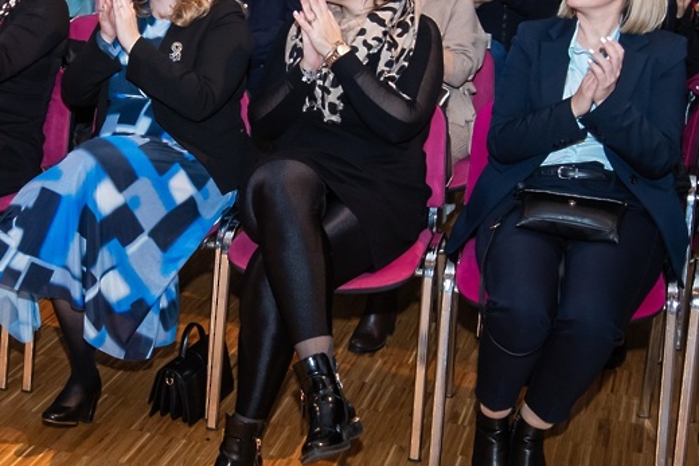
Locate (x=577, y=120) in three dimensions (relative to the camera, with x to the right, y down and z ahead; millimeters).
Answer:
(524, -263, 2734)

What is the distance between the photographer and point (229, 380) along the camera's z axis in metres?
3.31

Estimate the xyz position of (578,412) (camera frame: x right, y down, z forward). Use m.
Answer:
(0.62, 0.49, 3.27)

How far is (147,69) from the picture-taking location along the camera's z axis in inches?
112

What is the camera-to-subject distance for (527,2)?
169 inches

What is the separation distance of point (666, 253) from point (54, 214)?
1481 millimetres

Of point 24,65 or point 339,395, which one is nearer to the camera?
point 339,395

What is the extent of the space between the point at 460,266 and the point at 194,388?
0.77 m

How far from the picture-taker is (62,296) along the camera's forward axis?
2920mm

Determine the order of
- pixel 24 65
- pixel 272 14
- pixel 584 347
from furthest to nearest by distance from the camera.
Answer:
1. pixel 272 14
2. pixel 24 65
3. pixel 584 347

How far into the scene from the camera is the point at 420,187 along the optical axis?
9.70 feet

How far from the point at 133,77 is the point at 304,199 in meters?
0.56

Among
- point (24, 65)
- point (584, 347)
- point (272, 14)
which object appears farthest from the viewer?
point (272, 14)

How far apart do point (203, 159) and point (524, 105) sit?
2.72ft

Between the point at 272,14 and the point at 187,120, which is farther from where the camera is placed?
the point at 272,14

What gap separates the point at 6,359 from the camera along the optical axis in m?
3.18

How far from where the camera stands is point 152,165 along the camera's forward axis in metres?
2.93

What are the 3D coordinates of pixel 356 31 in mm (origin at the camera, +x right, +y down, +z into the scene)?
(17, -501, 2881)

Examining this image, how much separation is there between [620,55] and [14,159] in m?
1.66

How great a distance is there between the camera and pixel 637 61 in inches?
112

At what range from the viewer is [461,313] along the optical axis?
3.89m

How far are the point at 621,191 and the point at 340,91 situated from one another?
722 mm

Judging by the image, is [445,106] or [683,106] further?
[445,106]
